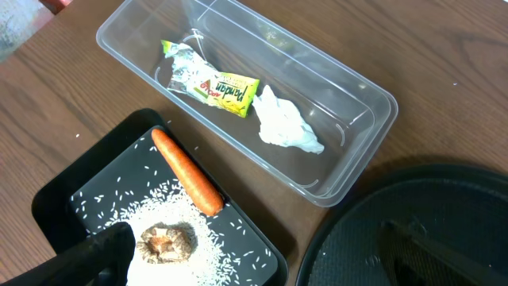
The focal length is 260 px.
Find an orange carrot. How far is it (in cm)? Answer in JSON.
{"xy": [187, 171], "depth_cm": 32.2}
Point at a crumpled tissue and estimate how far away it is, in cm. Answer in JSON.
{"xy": [289, 129], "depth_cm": 31.7}
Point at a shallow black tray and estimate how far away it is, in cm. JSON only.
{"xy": [59, 202], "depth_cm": 33.7}
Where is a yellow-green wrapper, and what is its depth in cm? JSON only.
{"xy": [210, 79], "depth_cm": 35.3}
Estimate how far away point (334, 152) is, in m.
0.339
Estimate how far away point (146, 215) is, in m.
0.331
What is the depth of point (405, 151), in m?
0.335
